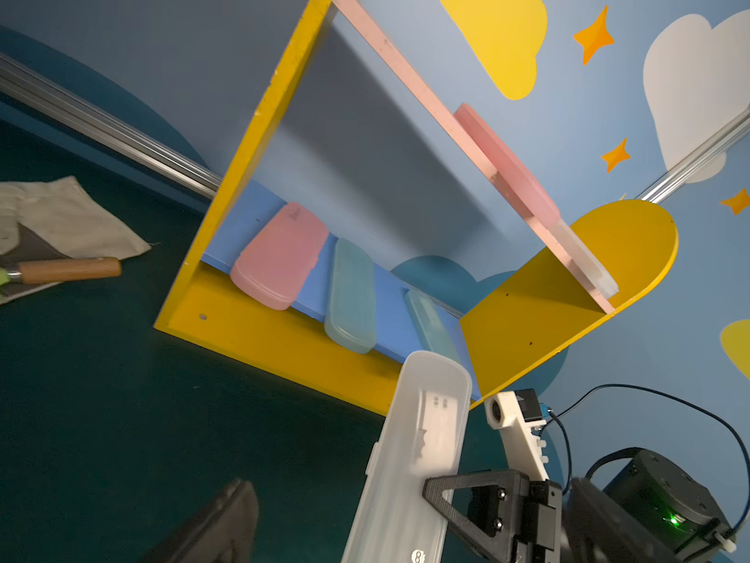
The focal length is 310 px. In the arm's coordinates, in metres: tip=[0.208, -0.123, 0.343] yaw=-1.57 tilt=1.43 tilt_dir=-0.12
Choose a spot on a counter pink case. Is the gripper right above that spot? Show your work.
Counter pink case: pixel (272, 268)
Spot straight below the gripper: below the picture
Error right in the picture ≈ -0.062 m
Error up in the picture ≈ 0.275 m
Picture right, in the arm's axes = (cos(yaw), sin(yaw)) = (cos(-1.57), sin(-1.57)) = (0.001, -1.000)
Picture up, in the arm's axes = (-sin(yaw), cos(yaw)) = (1.000, 0.001)
Move = error right × picture right + error up × picture up = -0.062 × (0.001, -1.000) + 0.275 × (1.000, 0.001) = (0.275, 0.062) m
Target = tip + move = (0.208, -0.123) + (0.275, 0.062) = (0.483, -0.061) m
Length of the move = √(0.275² + 0.062²) = 0.282 m
Lined up (within 0.02 m)? 0.282 ≥ 0.02, so no
